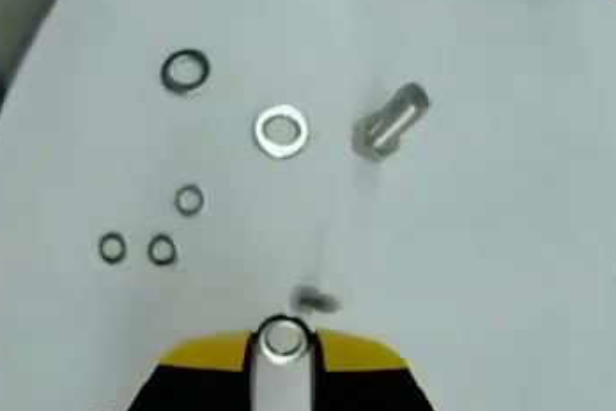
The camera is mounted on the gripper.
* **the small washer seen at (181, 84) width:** 3.3cm
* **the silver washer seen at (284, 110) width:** 3.4cm
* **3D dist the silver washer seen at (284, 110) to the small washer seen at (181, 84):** 7.0cm
